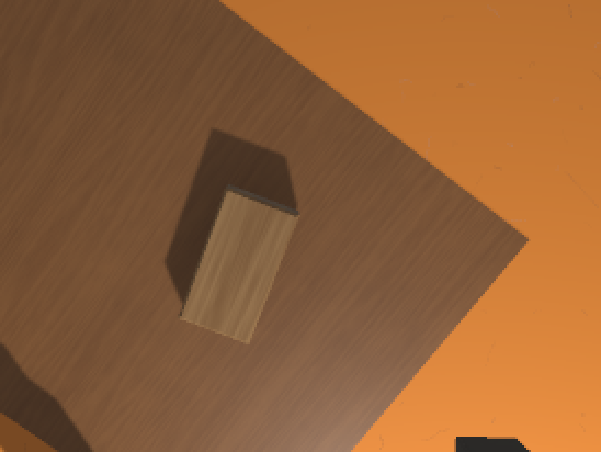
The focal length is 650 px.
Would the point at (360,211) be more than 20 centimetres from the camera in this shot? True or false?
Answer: true
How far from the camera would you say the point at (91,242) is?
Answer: 37.0 centimetres
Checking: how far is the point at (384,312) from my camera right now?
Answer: 37.9 centimetres
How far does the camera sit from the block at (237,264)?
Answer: 35.1 centimetres
